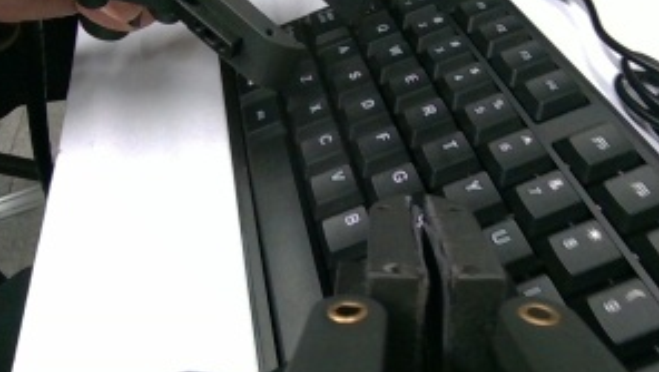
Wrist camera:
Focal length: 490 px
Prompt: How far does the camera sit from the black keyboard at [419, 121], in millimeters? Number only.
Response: 167

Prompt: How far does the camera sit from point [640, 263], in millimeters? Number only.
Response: 119

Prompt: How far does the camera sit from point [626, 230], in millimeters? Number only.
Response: 123

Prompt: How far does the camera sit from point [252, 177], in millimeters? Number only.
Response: 178

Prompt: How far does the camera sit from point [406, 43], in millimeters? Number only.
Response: 196

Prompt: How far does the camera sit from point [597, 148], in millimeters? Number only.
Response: 137

